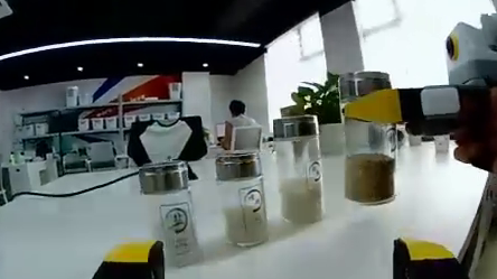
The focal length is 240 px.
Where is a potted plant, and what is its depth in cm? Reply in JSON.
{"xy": [316, 99], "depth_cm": 104.7}
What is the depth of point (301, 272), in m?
0.158
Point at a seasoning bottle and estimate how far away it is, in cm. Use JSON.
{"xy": [297, 135], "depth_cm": 25.7}
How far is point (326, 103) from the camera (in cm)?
102.0
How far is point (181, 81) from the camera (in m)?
4.922
